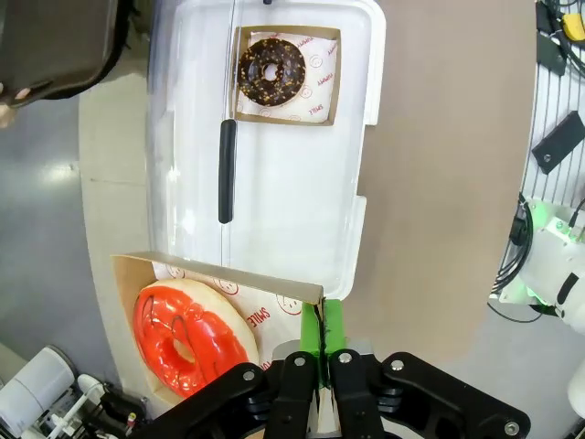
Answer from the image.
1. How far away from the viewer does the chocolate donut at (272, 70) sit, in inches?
~16.1 in
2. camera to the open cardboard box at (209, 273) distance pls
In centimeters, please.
~18.6 cm
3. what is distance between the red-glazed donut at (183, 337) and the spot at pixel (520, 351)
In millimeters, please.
~1522 mm
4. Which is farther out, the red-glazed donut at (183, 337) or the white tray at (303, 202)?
the white tray
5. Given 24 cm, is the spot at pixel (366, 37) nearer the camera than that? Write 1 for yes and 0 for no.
0
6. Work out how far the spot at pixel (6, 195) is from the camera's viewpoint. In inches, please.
~68.3 in
